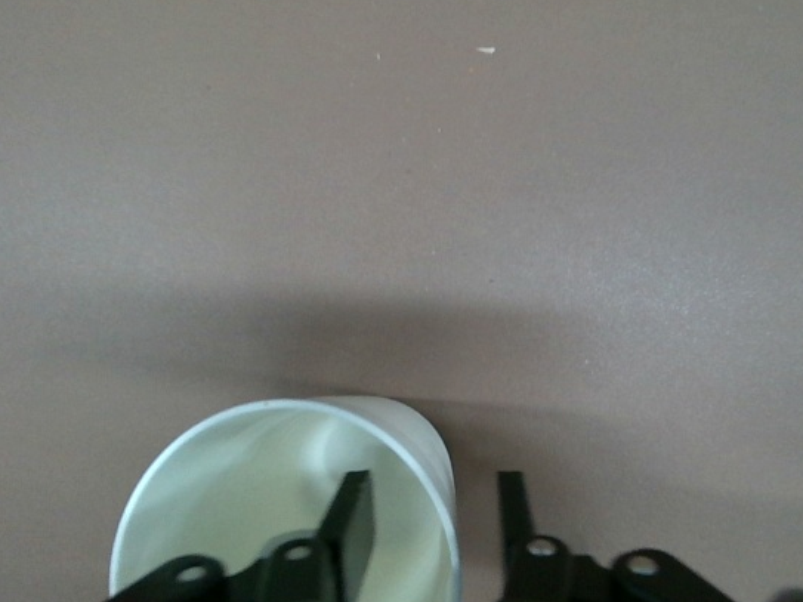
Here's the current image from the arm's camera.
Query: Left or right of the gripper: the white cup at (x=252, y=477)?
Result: Left.
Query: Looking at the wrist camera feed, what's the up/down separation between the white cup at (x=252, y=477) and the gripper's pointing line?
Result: Up 0.5cm.
